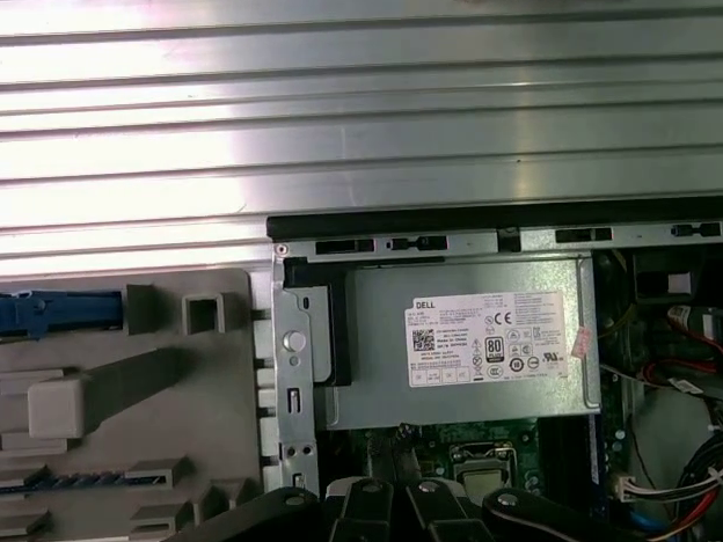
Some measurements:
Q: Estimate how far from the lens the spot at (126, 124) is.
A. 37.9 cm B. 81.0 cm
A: A.
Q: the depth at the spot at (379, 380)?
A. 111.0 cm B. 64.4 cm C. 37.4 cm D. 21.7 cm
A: D.
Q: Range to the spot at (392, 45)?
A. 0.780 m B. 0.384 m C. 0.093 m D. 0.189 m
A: B.
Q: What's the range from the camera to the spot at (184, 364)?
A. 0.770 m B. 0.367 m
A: B.
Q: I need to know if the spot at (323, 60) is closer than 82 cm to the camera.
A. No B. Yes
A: B.
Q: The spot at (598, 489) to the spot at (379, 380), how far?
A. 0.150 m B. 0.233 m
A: B.
